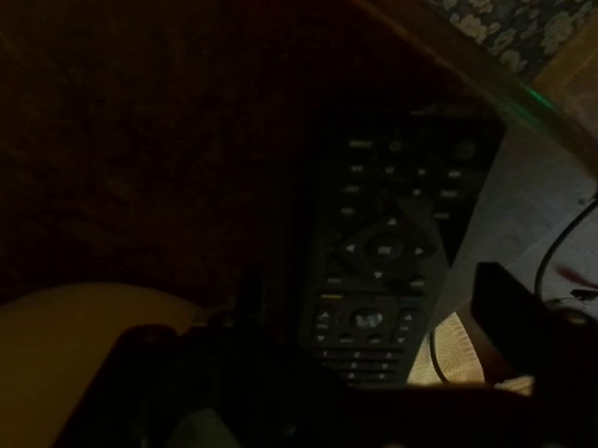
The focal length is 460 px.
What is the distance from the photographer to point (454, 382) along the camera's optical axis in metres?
0.42

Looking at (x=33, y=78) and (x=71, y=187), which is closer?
(x=33, y=78)

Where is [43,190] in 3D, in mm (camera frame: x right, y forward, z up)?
(-96, 170, 13)

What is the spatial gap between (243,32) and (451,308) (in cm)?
15.3

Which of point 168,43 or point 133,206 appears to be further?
point 133,206

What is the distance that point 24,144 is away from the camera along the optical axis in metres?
0.16

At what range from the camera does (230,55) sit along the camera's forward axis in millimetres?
143

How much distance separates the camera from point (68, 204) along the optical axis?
0.17 m

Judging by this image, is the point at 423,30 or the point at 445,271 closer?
the point at 423,30

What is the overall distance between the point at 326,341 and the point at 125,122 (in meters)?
0.11

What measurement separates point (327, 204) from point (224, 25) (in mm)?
62

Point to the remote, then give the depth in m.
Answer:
[384,248], 0.156 m

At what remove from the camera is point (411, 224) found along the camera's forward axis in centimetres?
15.0

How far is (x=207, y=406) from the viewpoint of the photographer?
0.12 metres

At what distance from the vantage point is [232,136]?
0.524 feet

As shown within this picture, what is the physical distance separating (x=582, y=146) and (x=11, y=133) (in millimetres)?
204

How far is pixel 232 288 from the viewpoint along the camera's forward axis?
0.670 feet

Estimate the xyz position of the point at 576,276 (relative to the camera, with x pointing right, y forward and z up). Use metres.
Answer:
(0.227, 0.381, -0.043)
